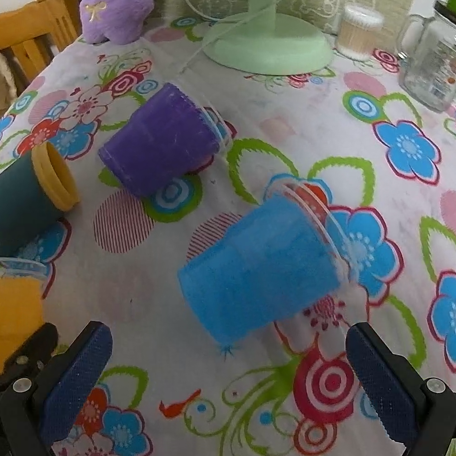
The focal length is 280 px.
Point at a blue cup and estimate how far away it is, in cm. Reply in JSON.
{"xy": [258, 267], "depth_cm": 13.3}
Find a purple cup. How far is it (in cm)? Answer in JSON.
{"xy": [161, 145], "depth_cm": 17.5}
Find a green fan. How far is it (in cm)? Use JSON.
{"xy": [267, 44], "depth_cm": 27.7}
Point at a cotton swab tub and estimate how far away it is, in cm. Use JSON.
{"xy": [357, 28], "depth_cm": 25.7}
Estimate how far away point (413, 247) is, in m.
0.194
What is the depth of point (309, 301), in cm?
13.9
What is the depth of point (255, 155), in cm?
23.1
